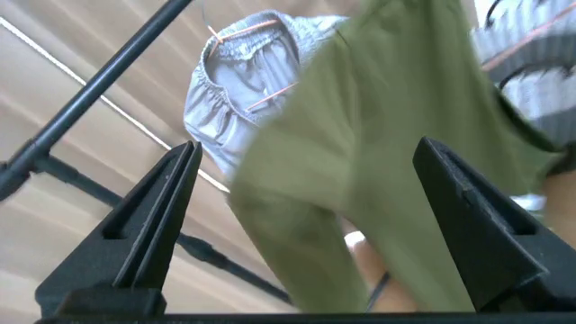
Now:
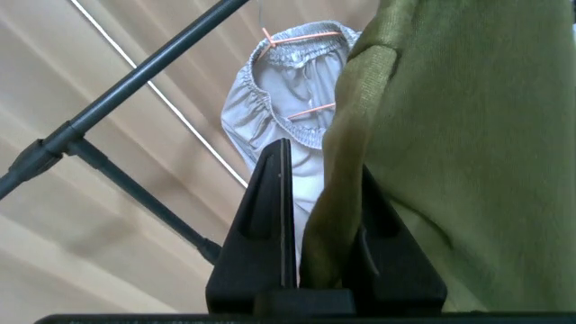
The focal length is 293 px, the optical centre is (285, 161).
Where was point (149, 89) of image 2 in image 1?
[105, 105]
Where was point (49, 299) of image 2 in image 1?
out of view
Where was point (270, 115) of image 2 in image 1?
[230, 109]
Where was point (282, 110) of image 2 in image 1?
[240, 103]
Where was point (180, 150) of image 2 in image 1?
[148, 162]
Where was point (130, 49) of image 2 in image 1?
[78, 67]
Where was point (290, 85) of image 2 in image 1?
[243, 77]
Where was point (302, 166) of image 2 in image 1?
hidden
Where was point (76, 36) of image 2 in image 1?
[17, 62]
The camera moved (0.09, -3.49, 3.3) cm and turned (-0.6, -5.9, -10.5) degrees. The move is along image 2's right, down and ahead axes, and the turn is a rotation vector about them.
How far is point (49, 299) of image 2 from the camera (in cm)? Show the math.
Same point in image 1: out of view, so can't triangulate
Depth ≈ 67.4 cm
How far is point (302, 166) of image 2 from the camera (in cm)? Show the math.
Same point in image 1: hidden, so can't triangulate
Depth ≈ 61.4 cm
